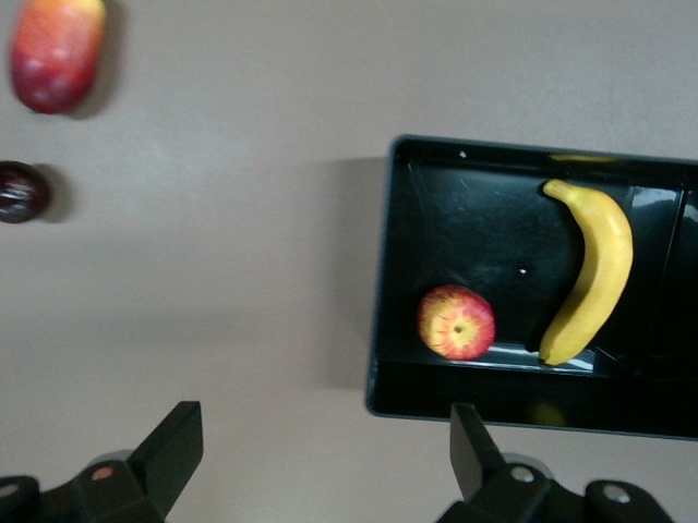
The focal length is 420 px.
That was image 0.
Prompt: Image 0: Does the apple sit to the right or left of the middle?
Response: Right.

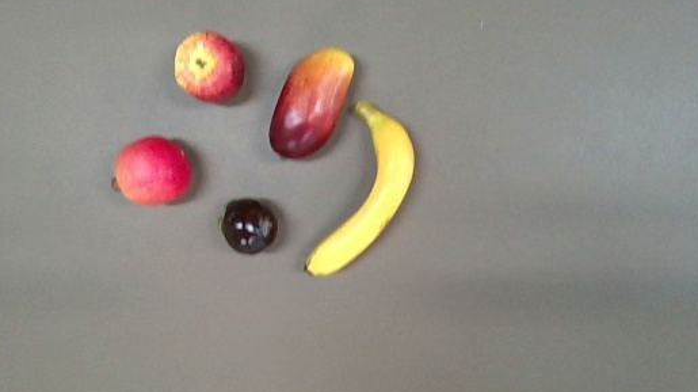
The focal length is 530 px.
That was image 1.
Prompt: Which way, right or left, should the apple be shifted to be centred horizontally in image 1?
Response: Right.

